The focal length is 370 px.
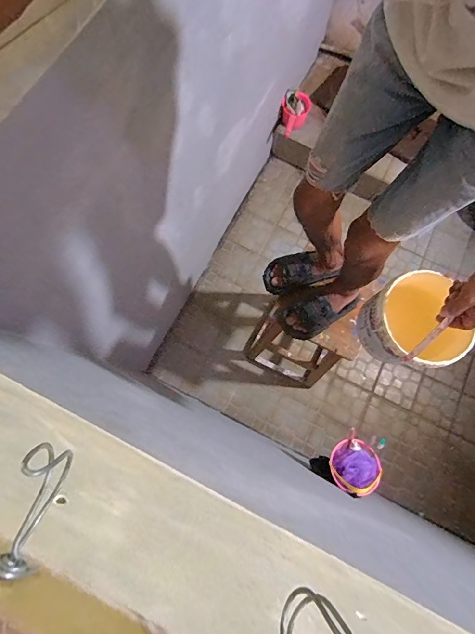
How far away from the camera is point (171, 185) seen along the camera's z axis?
1.125 metres

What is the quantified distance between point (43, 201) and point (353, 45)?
6.825 feet

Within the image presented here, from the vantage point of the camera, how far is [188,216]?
1372mm

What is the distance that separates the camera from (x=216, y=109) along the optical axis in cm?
115.0

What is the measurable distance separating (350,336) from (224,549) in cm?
94.5

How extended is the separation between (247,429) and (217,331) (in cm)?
49.8

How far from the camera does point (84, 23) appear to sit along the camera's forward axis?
1.852ft

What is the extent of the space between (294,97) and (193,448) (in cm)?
177.8

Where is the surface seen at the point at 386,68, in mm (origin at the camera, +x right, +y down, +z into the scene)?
(222, -369, 515)

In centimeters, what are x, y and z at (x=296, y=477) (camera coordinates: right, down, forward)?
(26.8, 72.0, 169.3)

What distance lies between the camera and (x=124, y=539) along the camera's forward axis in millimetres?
226

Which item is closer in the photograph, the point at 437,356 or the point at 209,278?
the point at 437,356

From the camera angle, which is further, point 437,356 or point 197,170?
point 197,170

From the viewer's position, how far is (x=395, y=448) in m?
1.810

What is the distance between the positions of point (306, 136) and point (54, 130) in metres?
1.522

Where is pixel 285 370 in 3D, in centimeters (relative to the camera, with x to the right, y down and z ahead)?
(23.6, 25.9, 181.2)

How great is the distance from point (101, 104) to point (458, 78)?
60.4 centimetres

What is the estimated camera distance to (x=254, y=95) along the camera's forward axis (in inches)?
54.00

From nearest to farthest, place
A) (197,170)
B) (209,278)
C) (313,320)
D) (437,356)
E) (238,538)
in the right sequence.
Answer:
(238,538), (437,356), (313,320), (197,170), (209,278)

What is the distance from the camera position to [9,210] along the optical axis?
2.046ft

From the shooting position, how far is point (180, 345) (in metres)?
1.837

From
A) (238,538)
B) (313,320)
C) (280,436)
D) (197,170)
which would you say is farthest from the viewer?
(280,436)

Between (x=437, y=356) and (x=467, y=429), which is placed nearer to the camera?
(x=437, y=356)
